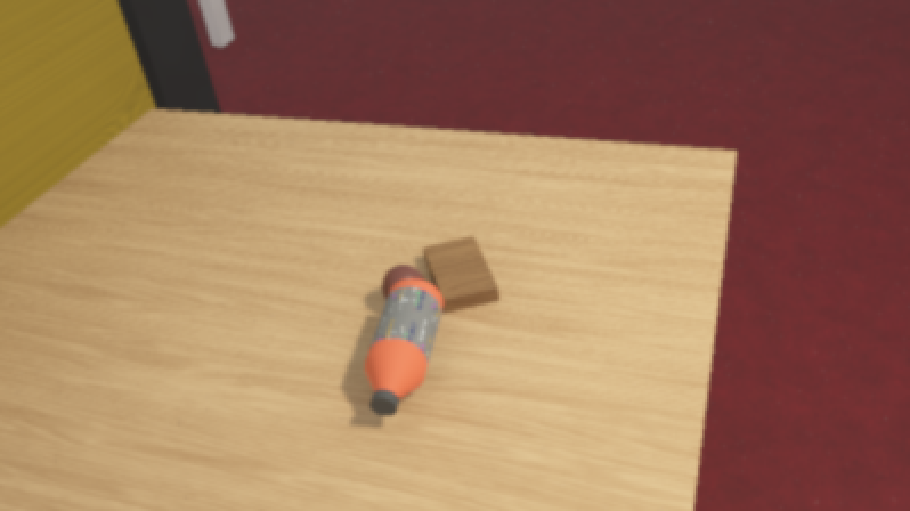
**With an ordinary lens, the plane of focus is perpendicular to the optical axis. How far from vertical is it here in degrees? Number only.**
36

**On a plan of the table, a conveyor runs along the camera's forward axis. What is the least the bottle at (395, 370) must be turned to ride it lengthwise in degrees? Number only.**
13

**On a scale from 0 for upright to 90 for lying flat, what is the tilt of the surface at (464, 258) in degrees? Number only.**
90

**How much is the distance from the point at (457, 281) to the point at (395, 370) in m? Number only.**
0.20

